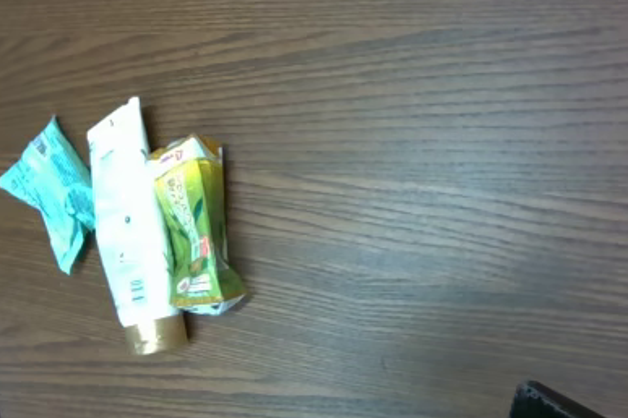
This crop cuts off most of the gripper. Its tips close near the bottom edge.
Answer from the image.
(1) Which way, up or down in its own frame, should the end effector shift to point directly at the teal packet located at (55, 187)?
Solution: down
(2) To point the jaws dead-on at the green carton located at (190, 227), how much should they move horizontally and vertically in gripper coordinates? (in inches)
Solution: left: 1.9 inches, then down: 4.1 inches
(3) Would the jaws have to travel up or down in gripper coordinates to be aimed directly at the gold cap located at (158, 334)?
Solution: down
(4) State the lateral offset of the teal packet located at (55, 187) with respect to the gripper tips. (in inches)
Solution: left: 6.9 inches
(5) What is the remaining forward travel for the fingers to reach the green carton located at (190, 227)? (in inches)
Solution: roughly 11.5 inches
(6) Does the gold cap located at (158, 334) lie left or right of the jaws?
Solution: left
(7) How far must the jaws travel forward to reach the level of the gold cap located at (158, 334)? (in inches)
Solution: roughly 10.3 inches
